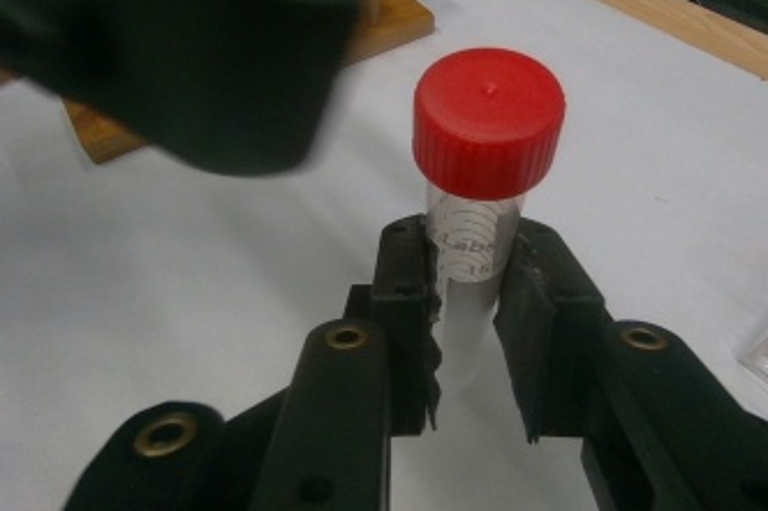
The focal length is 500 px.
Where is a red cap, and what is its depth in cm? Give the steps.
Pixel: (489, 100)
Edges: (489, 49), (489, 200)
Span in the image = 200 − 49 = 151 px
Physical span ≈ 1.8 cm
Distance = focal length × physical span ÷ span in the image = 500 × 1.8 ÷ 151 = 6.0 cm
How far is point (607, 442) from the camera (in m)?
0.071
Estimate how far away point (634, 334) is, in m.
0.070
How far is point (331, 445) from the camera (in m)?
0.052
